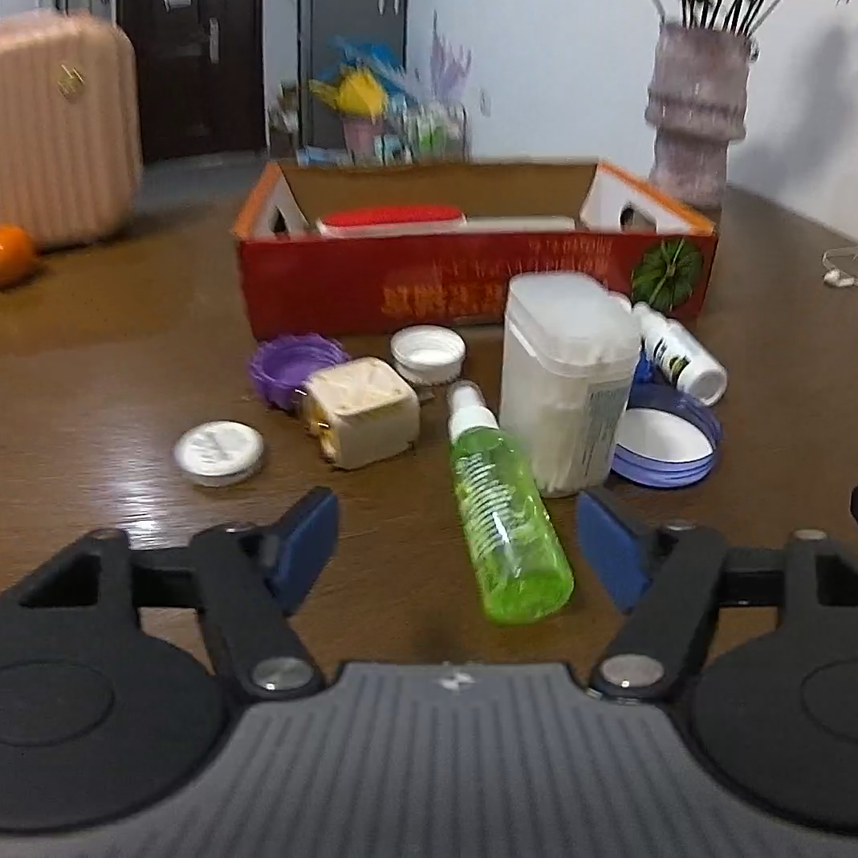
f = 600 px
To grasp the untouched green bottle at (x=507, y=522), what opening width is needed, in cm?
3.2
Camera-to-brown table at (x=62, y=457) range, in cm?
26.4
How far is the untouched green bottle at (x=507, y=522) from where the picture was taken, in cm?
20.8
